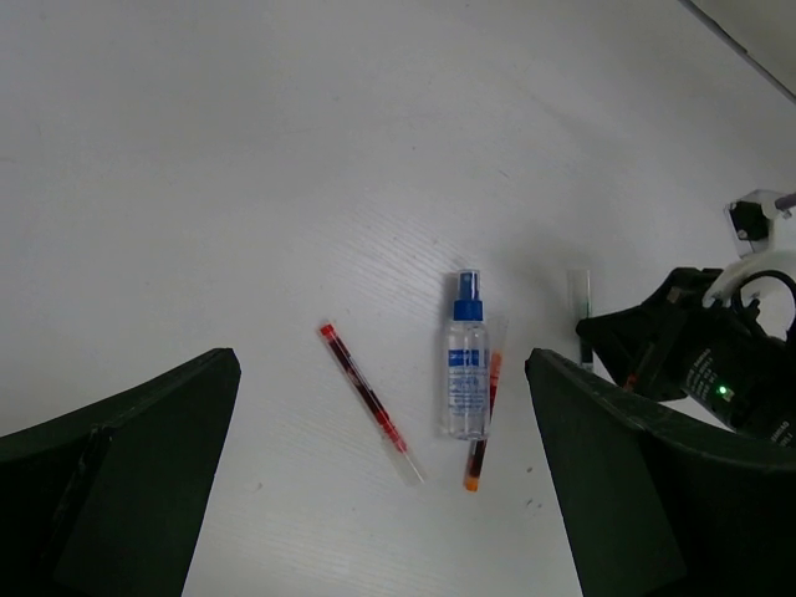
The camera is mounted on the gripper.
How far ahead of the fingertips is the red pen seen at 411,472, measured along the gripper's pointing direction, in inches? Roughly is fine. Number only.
2
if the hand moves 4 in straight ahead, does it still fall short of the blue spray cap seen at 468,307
yes
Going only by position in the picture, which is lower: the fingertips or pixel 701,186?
the fingertips
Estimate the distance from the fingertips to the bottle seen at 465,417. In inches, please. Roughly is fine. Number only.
9
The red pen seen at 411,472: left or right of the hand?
right
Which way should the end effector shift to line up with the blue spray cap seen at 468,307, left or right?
right
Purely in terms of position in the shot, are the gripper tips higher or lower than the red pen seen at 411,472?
higher
